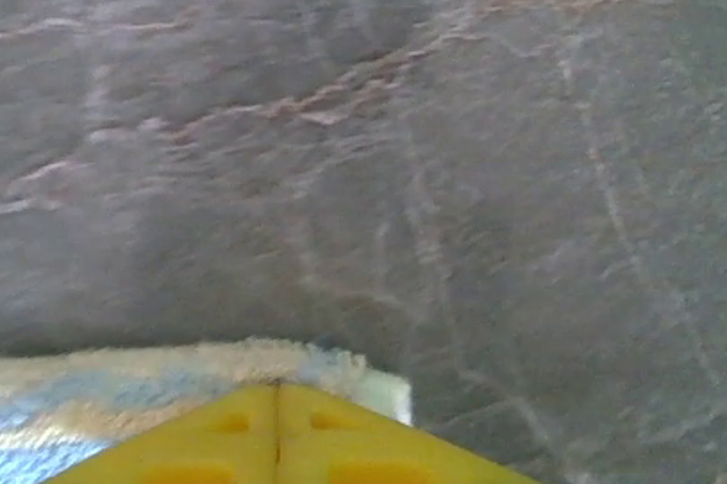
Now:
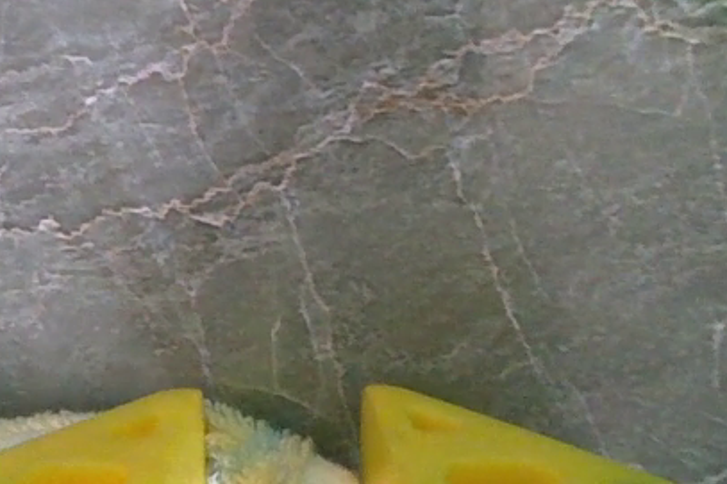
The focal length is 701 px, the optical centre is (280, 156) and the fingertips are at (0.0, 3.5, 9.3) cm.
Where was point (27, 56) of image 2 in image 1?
out of view
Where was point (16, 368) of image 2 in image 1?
[109, 278]
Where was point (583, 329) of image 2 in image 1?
[683, 228]
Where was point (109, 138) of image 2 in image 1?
[221, 35]
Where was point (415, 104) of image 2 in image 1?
[528, 3]
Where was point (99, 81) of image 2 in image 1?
out of view
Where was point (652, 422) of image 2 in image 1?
out of view
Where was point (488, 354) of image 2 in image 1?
[591, 254]
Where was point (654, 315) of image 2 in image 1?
out of view
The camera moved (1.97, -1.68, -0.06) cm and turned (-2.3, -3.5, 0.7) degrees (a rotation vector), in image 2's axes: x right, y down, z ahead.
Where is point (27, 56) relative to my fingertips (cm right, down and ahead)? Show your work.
Match in image 1: out of view, so can't triangulate
Estimated depth ~ 8.9 cm
Right of the camera = (x - centre x) * depth / focal length = (27 - 280) * 8.9 / 701 = -3.2 cm
Down from the camera = (y - centre y) * depth / focal length = (56 - 156) * 8.9 / 701 = -1.3 cm
Offset = (right, down, depth) - fingertips = (-3.2, -1.3, 8.9) - (0.0, 3.5, 9.3) = (-3.2, -4.8, -0.4) cm
Between the fingers? no
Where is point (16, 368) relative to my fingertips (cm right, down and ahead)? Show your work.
Match in image 1: (109, 278)
Lens distortion: small
Without the rotation = (109, 278) rotated by (2.3, 3.5, -0.7) degrees = (156, 250)
Parallax in x = 156 - 16 = 140 px
Pixels from centre = 156 - 280 = -124 px
Depth = (focal length * move right - pixels from centre * move ahead) / parallax = (701 * 1.97 - (-124) * (-0.06)) / 140 = (1380.97 - 7.44) / 140 = 1373.53 / 140 = 9.8 cm
Right of the camera = (x - centre x) * depth / focal length = (16 - 280) * 9.8 / 701 = -3.7 cm
Down from the camera = (y - centre y) * depth / focal length = (368 - 156) * 9.8 / 701 = 3.0 cm
Offset = (right, down, depth) - fingertips = (-3.7, 3.0, 9.8) - (0.0, 3.5, 9.3) = (-3.7, -0.5, 0.5) cm
Between the fingers? maybe
